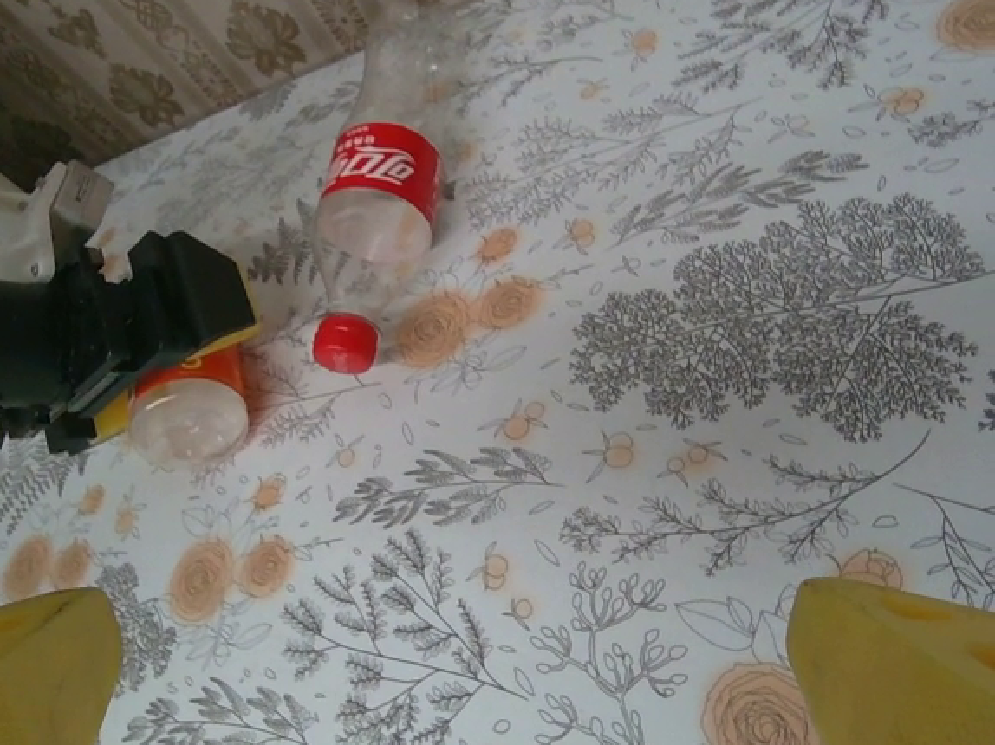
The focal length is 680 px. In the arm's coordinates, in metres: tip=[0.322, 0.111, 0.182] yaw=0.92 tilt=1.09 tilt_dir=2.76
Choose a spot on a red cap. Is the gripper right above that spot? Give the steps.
Red cap: at (345, 342)
Going straight down, the gripper lands at: (687, 721)
Gap right in the picture ≈ -0.114 m
Gap up in the picture ≈ 0.160 m
Picture right, in the arm's axes = (cos(yaw), sin(yaw)) = (cos(0.92), sin(0.92)) = (0.606, 0.796)
Picture up, in the arm's axes = (-sin(yaw), cos(yaw)) = (-0.796, 0.606)
Move = gap right * picture right + gap up * picture up = -0.114 * (0.606, 0.796) + 0.160 * (-0.796, 0.606) = (-0.196, 0.006) m
New position = tip + move = (0.322, 0.111) + (-0.196, 0.006) = (0.126, 0.117) m
Length of the move = sqrt((-0.196)^2 + 0.006^2) = 0.196 m
Lined up (within 0.02 m)? 0.196 >= 0.02, so no
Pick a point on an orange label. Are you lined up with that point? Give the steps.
Orange label: at (219, 366)
Going straight down, the gripper lands at: (687, 721)
Gap right in the picture ≈ -0.189 m
Gap up in the picture ≈ 0.168 m
Picture right, in the arm's axes = (cos(yaw), sin(yaw)) = (cos(0.92), sin(0.92)) = (0.606, 0.796)
Picture up, in the arm's axes = (-sin(yaw), cos(yaw)) = (-0.796, 0.606)
Move = gap right * picture right + gap up * picture up = -0.189 * (0.606, 0.796) + 0.168 * (-0.796, 0.606) = (-0.248, -0.049) m
New position = tip + move = (0.322, 0.111) + (-0.248, -0.049) = (0.074, 0.062) m
Length of the move = sqrt((-0.248)^2 + (-0.049)^2) = 0.253 m
Lined up (within 0.02 m)? 0.253 >= 0.02, so no
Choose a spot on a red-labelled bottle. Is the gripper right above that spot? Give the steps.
Red-labelled bottle: at (383, 184)
Going straight down, the gripper lands at: (687, 721)
Gap right in the picture ≈ -0.087 m
Gap up in the picture ≈ 0.237 m
Picture right, in the arm's axes = (cos(yaw), sin(yaw)) = (cos(0.92), sin(0.92)) = (0.606, 0.796)
Picture up, in the arm's axes = (-sin(yaw), cos(yaw)) = (-0.796, 0.606)
Move = gap right * picture right + gap up * picture up = -0.087 * (0.606, 0.796) + 0.237 * (-0.796, 0.606) = (-0.241, 0.074) m
New position = tip + move = (0.322, 0.111) + (-0.241, 0.074) = (0.081, 0.185) m
Length of the move = sqrt((-0.241)^2 + 0.074^2) = 0.252 m
Lined up (within 0.02 m)? 0.252 >= 0.02, so no
